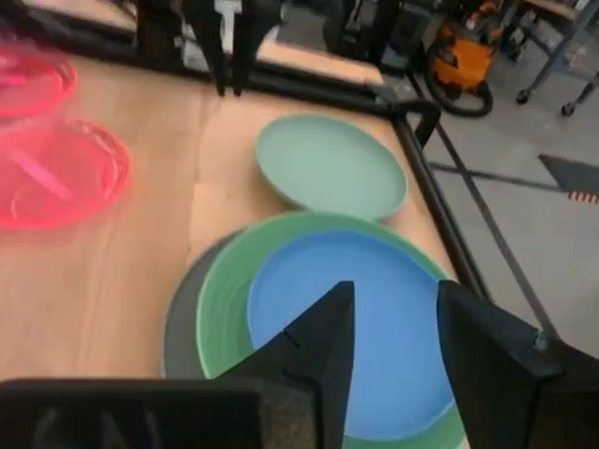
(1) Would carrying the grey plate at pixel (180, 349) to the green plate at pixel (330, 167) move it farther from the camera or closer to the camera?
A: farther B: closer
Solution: A
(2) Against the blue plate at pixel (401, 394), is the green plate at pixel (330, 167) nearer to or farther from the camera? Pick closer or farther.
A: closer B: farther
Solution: B
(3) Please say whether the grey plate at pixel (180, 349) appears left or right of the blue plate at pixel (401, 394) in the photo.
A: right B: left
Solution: B
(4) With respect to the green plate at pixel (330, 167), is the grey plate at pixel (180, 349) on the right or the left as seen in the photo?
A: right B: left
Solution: B
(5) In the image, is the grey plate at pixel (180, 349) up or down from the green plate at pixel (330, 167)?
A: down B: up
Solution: A
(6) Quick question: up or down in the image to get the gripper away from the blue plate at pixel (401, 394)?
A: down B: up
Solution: B
